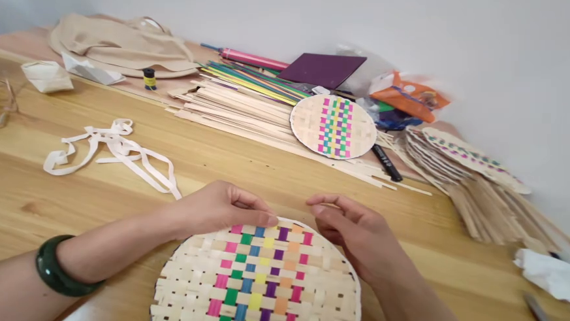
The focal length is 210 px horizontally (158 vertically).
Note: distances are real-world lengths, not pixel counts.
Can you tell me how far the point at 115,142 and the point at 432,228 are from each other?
551 millimetres

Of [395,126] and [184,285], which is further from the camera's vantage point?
[395,126]

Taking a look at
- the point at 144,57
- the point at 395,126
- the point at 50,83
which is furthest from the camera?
the point at 395,126

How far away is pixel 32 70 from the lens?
224 mm

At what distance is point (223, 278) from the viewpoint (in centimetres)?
19.3

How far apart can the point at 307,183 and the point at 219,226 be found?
8.39 inches

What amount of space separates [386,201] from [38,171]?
20.86 inches

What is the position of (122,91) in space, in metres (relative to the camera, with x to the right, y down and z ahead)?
(-0.315, -0.181, 0.339)

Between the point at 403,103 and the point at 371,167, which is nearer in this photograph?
the point at 371,167

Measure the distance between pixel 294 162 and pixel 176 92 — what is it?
11.88 inches

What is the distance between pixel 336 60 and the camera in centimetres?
54.8

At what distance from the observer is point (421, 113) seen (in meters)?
0.58

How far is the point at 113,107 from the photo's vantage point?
0.30m

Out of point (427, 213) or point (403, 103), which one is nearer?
point (427, 213)

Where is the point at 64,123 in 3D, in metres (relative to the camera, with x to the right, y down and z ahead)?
(-0.332, -0.076, 0.243)

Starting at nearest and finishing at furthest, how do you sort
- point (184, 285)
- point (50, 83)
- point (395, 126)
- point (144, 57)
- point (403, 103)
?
point (184, 285) → point (50, 83) → point (144, 57) → point (403, 103) → point (395, 126)

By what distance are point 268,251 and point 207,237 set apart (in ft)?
0.22

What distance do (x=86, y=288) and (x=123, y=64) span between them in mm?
525

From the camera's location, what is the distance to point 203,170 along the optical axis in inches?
11.76

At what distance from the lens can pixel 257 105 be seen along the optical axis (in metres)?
0.41

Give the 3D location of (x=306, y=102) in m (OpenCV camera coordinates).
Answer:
(0.037, -0.159, 0.448)

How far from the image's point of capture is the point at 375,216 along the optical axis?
0.25 m

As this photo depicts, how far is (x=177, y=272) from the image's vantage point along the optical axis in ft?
0.60
